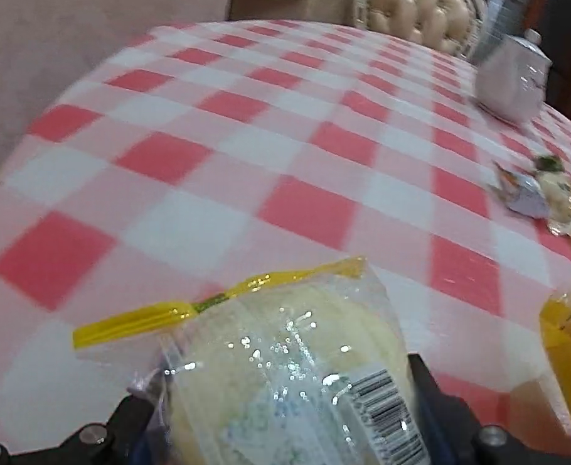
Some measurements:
Any pale teapot in view?
Yes
Find a wrapped round bun and give the pixel. Not visible? Then just say "n/a".
(x=289, y=422)
Give an estimate of the distance between pixel (x=160, y=254) and pixel (x=139, y=296). (in centimetres)
Roughly 2.9 centimeters
